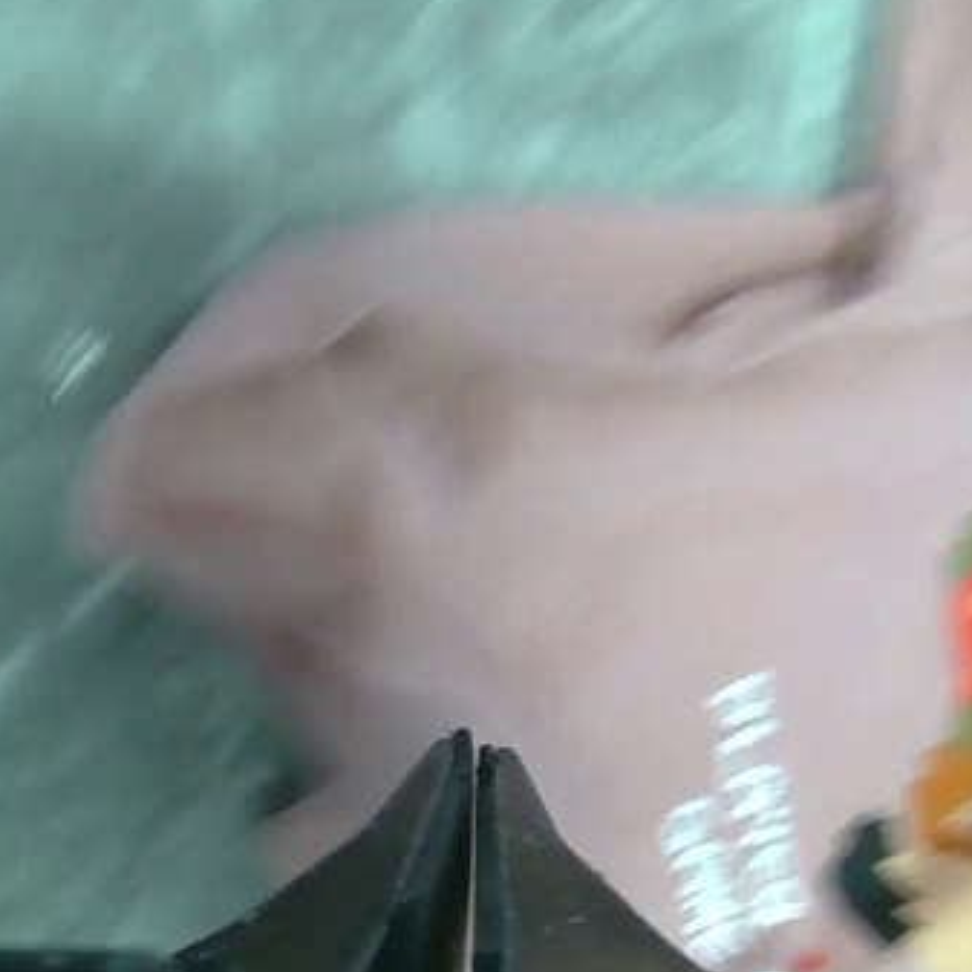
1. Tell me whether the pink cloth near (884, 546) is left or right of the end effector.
Confirmed: right.
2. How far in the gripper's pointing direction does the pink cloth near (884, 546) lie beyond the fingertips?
Estimated 11.9 cm.
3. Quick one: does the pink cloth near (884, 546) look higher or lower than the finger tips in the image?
The pink cloth near (884, 546) is higher in the image.
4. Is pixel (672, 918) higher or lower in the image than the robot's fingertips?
In the image, pixel (672, 918) appears lower than the robot's fingertips.
